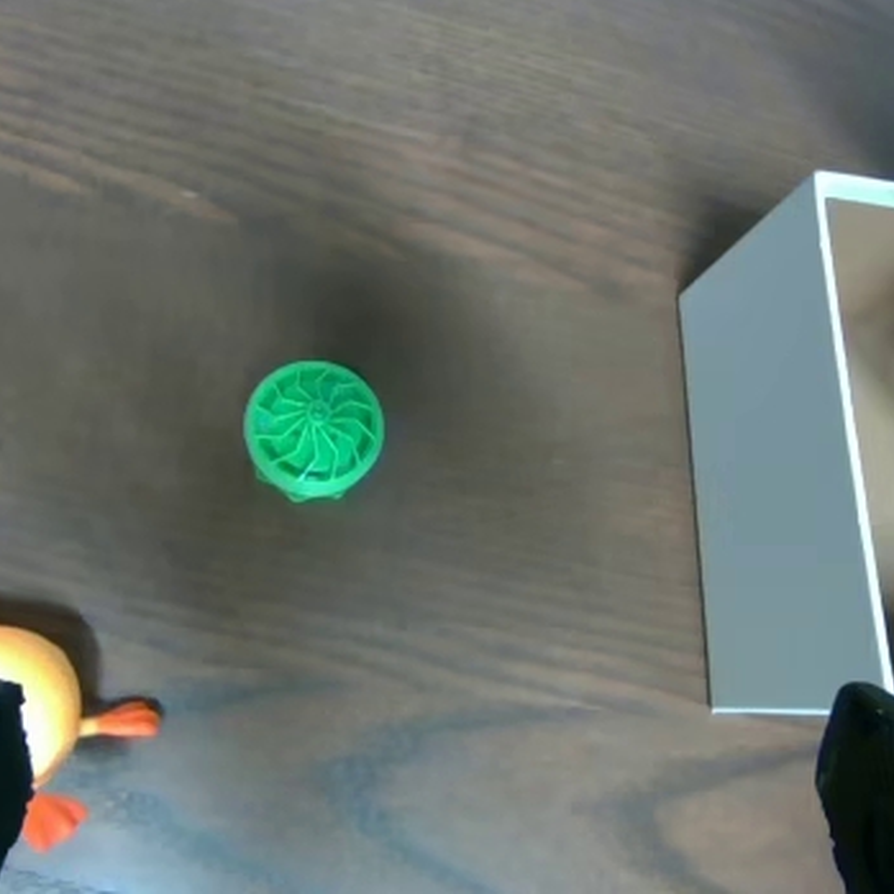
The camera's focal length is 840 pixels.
Right now, the green round toy is 9 in from the gripper tips.
Only counting the approach direction, the box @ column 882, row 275 is forward of the fingertip plane by 11 in.
In this image, the box sits on the gripper's right.
